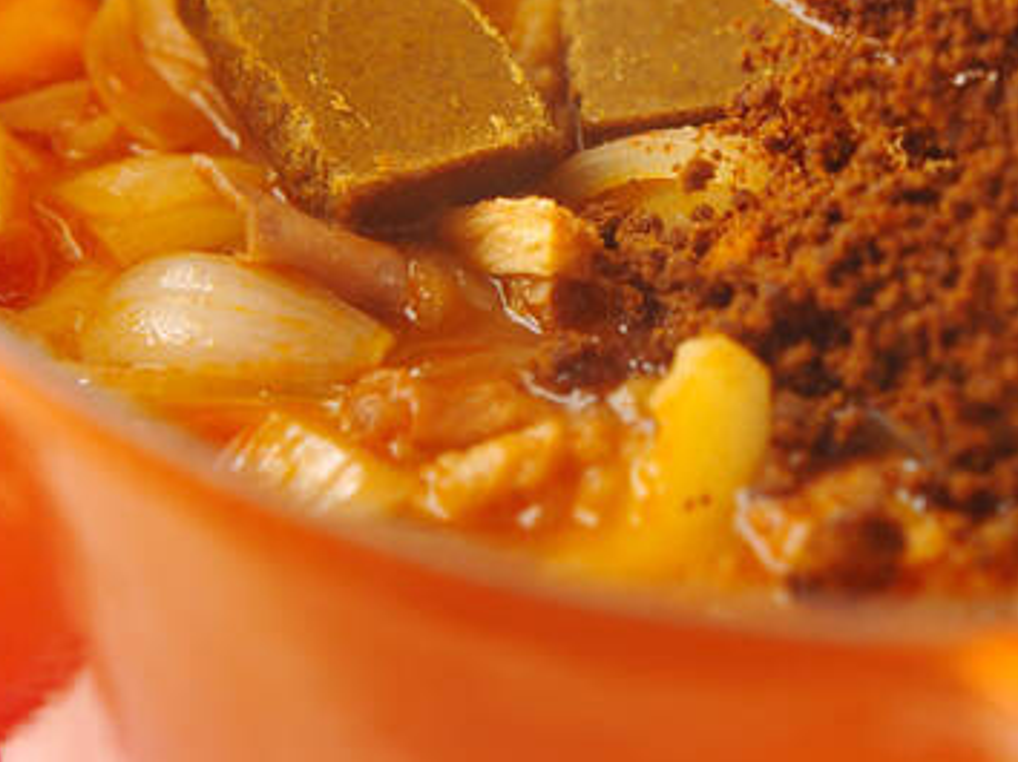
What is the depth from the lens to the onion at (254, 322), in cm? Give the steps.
Opposite edges: (94, 308), (393, 343)
Real span across the view: about 3.1 cm
Span in the image = sqrt((393 - 94)^2 + (343 - 308)^2) = 301 px
Focal length: about 6220 px
Depth = focal length * real span / span in the image = 6220 * 3.1 / 301 = 64.1 cm
